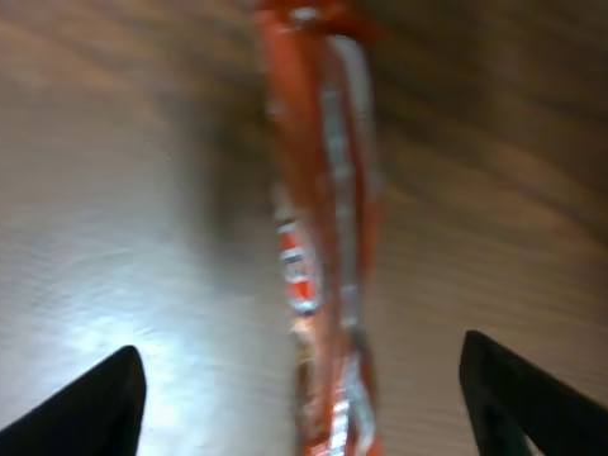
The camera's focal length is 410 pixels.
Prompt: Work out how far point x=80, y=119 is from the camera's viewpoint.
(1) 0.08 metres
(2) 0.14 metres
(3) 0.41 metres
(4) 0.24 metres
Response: 2

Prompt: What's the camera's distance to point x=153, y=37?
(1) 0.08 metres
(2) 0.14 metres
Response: 2

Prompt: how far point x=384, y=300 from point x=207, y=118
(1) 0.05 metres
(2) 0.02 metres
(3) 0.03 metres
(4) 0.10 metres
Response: 4

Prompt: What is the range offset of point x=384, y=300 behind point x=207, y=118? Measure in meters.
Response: 0.02 metres

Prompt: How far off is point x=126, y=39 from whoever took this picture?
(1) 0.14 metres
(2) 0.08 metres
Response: 1

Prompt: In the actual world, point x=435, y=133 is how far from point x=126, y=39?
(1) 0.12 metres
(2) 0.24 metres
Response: 1

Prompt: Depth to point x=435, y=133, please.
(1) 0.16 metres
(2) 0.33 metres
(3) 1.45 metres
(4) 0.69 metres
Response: 1

